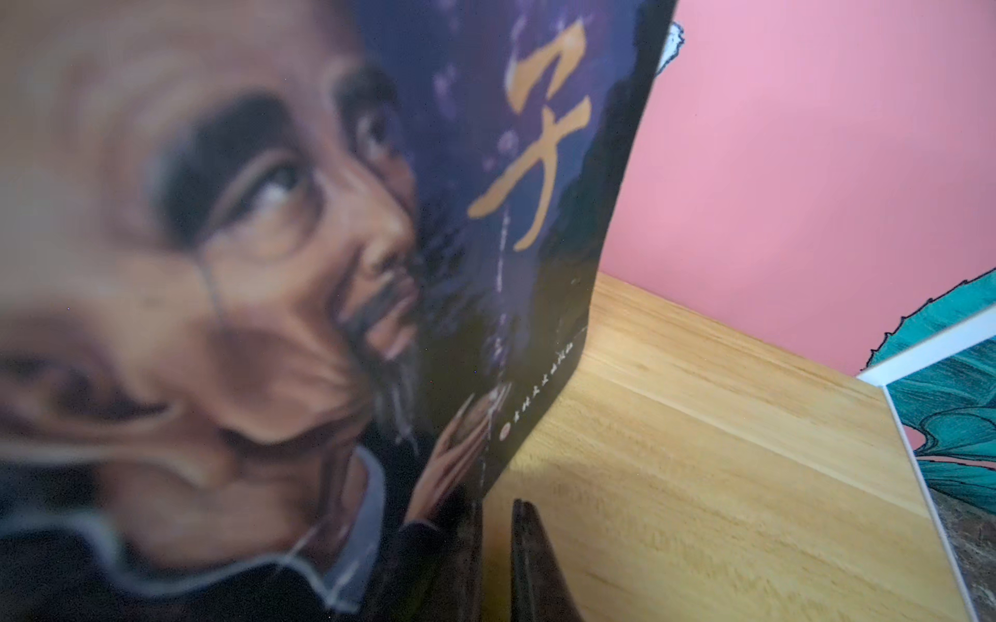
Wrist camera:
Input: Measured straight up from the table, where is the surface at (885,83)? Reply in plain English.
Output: Its height is 7.0 centimeters.
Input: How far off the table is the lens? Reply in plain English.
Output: The camera is at 11.5 centimeters.
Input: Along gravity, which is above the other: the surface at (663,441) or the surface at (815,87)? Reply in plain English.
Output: The surface at (815,87) is higher.
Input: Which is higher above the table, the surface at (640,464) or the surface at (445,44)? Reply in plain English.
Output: The surface at (445,44) is higher.
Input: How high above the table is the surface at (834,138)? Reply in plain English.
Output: Its height is 3.9 centimeters.
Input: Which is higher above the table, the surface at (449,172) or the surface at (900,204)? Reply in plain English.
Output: It's the surface at (449,172).
